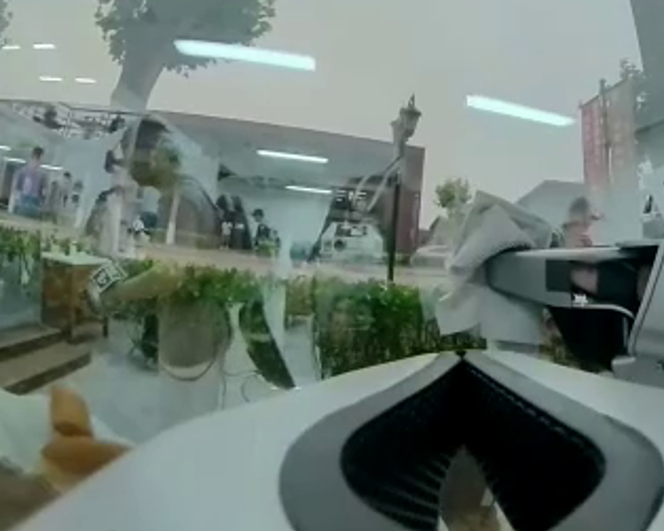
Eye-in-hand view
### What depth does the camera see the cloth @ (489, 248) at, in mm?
178

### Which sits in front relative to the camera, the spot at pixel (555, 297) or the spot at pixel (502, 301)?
spot at pixel (555, 297)

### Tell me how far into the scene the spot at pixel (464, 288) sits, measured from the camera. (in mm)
194

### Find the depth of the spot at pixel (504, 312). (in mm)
186

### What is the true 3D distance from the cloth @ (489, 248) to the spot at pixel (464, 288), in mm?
32

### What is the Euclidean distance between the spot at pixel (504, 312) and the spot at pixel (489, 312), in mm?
10

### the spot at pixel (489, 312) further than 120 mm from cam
yes

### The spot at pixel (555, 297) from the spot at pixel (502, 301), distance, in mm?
42

